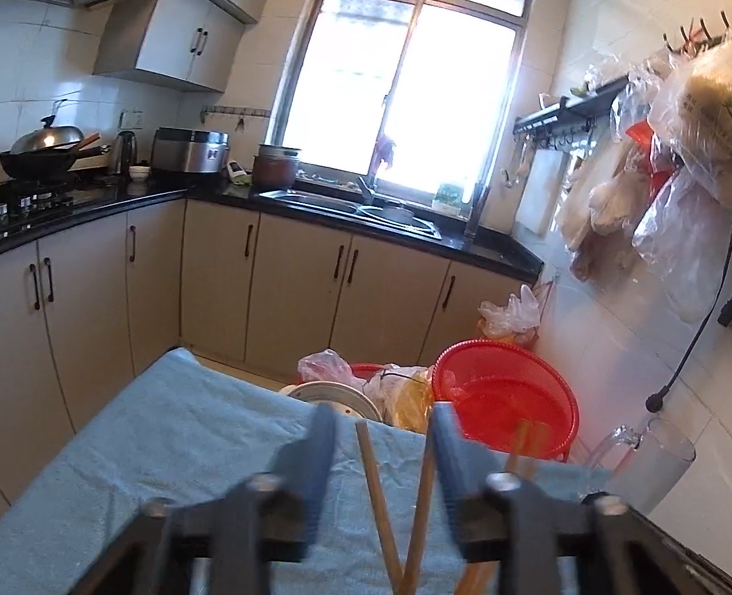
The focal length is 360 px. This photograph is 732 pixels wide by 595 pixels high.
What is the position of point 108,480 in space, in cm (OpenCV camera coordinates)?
(-24.8, 16.7, 24.6)

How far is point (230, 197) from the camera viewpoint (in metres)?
1.307

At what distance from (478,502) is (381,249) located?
124.2 centimetres

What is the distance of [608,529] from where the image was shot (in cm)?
5.5

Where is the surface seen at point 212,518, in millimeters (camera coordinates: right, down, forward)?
(-36, 50, 67)

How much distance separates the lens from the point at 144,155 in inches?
61.33

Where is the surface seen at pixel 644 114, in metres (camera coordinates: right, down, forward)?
(0.551, -0.384, 0.500)

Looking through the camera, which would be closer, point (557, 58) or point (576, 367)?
point (576, 367)

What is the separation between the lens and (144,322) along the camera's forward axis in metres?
1.247

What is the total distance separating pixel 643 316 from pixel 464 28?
170.7cm

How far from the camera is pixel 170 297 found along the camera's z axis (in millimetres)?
1405

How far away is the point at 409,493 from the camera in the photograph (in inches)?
13.43

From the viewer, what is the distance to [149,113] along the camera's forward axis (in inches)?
57.84

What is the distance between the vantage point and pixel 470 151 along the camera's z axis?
66.17 inches

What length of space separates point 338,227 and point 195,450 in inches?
41.38

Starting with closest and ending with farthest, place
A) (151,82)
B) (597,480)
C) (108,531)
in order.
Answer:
1. (108,531)
2. (597,480)
3. (151,82)

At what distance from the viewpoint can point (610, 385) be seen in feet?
2.119

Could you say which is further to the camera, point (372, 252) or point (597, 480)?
point (372, 252)

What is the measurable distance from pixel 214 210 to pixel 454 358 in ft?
3.538

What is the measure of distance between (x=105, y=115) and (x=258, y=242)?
1016 mm

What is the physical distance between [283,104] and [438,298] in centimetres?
131.5

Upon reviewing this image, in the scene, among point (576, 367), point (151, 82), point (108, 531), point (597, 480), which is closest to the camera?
point (108, 531)
